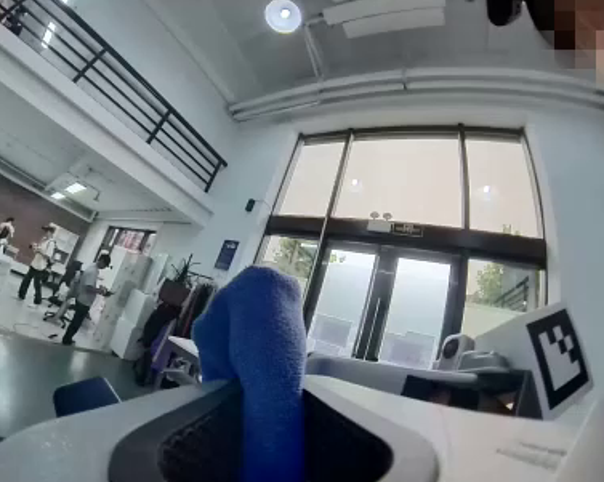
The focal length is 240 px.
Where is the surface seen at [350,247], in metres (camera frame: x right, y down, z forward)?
(0.599, 0.076, 2.998)

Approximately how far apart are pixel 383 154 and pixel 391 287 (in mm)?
2039

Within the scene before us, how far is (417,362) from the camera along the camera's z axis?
7.081 ft

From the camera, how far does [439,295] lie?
7.771ft

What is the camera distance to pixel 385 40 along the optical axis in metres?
3.106

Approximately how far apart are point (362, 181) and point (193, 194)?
2.539m

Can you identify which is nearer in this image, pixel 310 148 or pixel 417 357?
pixel 417 357

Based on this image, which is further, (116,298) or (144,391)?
(116,298)

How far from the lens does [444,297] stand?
234.6 centimetres

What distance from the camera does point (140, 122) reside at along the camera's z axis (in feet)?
9.070

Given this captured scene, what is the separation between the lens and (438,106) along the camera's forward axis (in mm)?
3048

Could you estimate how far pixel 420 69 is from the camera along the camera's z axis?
2.910 metres

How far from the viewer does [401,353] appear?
7.401ft

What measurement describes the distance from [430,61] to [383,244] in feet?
10.062

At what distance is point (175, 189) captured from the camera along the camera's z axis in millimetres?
3223

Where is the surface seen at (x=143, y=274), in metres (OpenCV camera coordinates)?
(-2.514, 0.521, 3.327)

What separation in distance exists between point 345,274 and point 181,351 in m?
1.969

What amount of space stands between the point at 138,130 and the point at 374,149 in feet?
11.445

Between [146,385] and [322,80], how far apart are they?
16.552ft

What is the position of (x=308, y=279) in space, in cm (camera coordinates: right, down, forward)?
(8.3, 47.8, 298.3)
